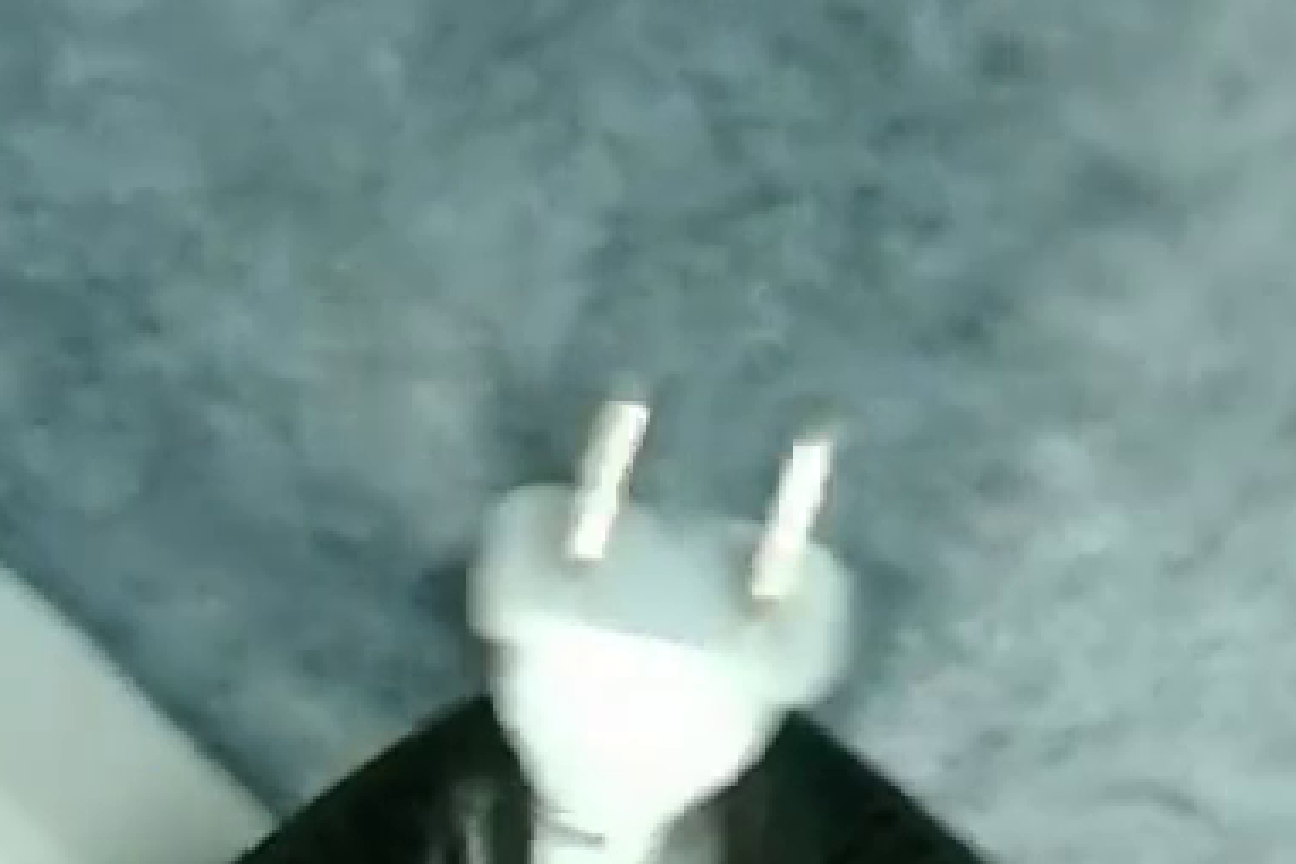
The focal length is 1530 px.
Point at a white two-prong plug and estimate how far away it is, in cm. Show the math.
Location: (654, 637)
Edge pixels: (493, 695), (845, 654)
Size in the image = √((845 − 493)² + (695 − 654)²) = 354 px
True size ≈ 2.4 cm
Depth = focal length × true size / size in the image = 1530 × 2.4 / 354 = 10.4 cm
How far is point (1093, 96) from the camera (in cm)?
9.1
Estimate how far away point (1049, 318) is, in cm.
9.8
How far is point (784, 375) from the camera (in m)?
0.10
